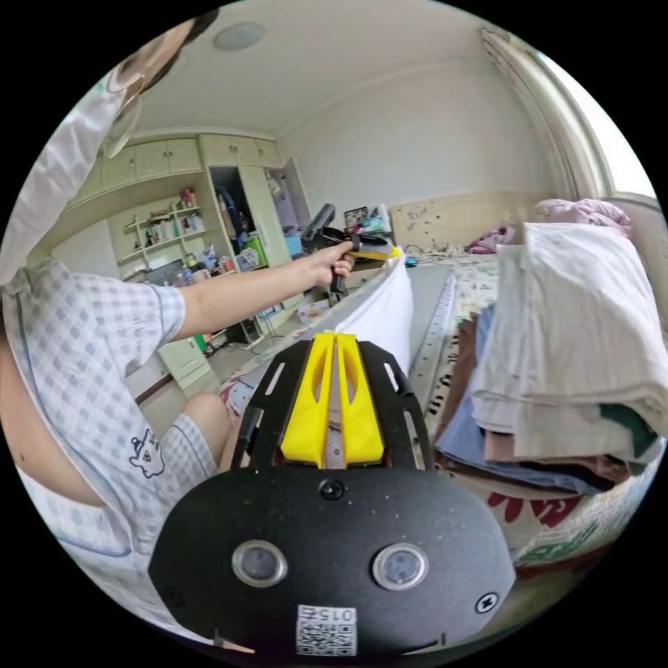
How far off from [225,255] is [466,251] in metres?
3.498

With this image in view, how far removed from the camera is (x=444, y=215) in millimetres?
2191

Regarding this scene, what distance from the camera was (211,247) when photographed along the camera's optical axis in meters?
2.666

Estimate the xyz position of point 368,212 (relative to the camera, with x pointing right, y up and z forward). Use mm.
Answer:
(553, 2088, 2752)

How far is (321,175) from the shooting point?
107.21 inches

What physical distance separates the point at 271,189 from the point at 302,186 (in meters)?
0.591

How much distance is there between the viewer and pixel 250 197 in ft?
8.556

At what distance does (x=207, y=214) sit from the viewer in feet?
7.796

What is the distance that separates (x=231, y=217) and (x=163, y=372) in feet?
8.957

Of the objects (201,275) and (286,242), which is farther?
(286,242)

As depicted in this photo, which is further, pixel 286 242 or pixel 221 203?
pixel 286 242

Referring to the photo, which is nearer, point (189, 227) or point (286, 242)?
point (189, 227)

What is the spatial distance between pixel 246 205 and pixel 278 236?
81.0 cm

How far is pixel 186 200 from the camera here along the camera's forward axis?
218.7 centimetres

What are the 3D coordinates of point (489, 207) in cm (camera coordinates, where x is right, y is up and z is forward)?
(211.7, 182.8, 179.2)

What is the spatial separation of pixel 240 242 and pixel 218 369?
2041mm

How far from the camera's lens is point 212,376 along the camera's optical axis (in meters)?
2.406

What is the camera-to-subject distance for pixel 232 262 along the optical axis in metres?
2.665

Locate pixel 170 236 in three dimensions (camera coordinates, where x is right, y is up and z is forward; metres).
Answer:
(-2.600, 1.675, 2.196)

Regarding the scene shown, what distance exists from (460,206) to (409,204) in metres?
0.744

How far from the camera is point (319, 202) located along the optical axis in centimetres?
302.9
